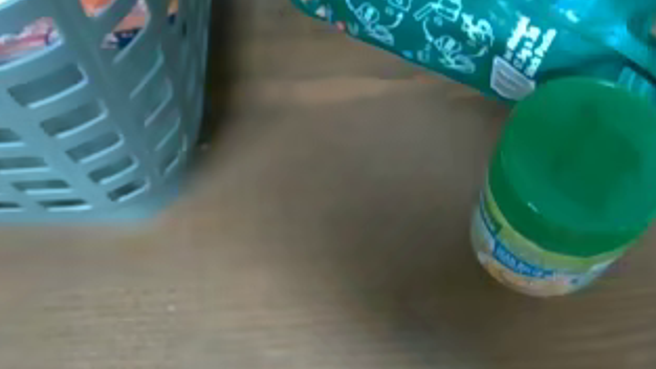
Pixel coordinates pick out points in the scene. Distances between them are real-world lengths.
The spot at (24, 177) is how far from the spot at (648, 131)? ~23.7 centimeters.
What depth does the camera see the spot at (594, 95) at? ~26.6 centimeters.
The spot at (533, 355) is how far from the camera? ~30.4 centimeters.
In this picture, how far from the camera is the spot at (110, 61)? ~21.7 centimeters.
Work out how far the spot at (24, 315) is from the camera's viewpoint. ~32.4 centimeters.
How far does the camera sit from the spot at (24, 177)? ~26.0 centimeters.
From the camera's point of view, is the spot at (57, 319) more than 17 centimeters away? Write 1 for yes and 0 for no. 1
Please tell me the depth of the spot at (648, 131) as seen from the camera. ~25.9 centimeters.
